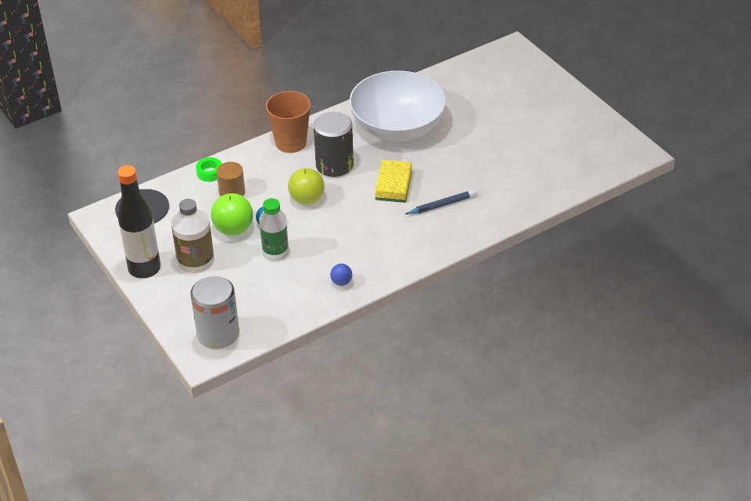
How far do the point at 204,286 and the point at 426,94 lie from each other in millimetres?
731

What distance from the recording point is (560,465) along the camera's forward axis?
9.970ft

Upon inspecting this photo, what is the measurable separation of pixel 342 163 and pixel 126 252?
461mm

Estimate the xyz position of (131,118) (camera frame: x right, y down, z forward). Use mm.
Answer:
(-696, -375, 3925)

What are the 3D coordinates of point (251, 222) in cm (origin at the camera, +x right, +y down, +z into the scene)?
(-23.0, -5.2, 255.8)

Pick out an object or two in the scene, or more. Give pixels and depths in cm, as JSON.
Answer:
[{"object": "sponge", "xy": [393, 181], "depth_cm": 263.0}, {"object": "can", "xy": [333, 144], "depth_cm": 261.6}]

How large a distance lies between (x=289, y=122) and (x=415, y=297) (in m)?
0.871

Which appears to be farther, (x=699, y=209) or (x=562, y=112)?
(x=699, y=209)

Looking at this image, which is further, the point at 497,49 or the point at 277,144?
the point at 497,49

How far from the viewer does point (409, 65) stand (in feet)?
13.404

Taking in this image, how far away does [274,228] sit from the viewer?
2.460 meters

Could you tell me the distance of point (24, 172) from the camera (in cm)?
376.4

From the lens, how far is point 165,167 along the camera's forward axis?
12.377 ft

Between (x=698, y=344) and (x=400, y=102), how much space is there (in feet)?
3.299

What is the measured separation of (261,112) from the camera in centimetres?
393.7

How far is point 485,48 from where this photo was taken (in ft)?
9.753

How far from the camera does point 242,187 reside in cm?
262.8

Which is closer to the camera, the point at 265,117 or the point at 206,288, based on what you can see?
the point at 206,288
